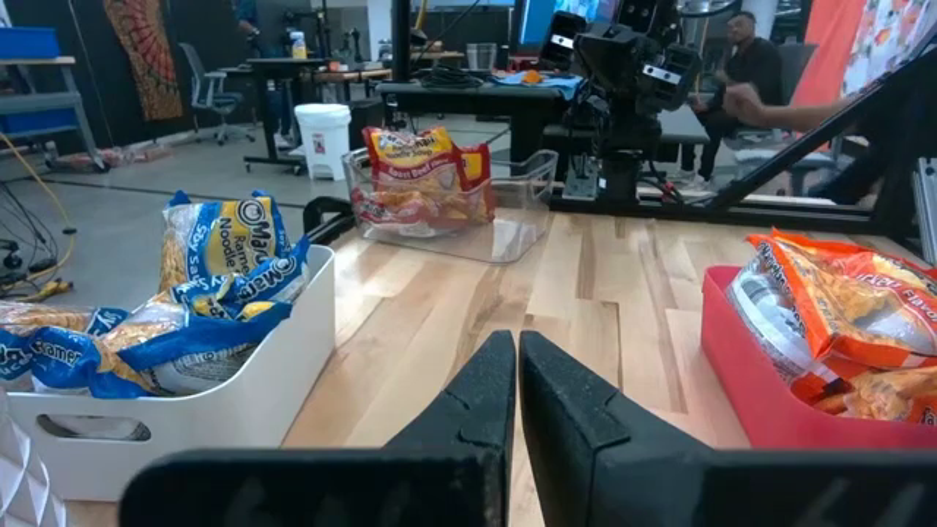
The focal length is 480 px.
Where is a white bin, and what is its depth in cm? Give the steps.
Location: (324, 119)
Edges: (322, 104), (322, 172)
Size in pixels = 172 - 104 = 68 px
Physical size ~ 57.6 cm
Distance = focal length * physical size / size in pixels = 480 * 57.6 / 68 = 406.6 cm
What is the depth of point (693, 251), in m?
0.594
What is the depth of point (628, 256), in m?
0.580
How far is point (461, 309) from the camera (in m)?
0.465
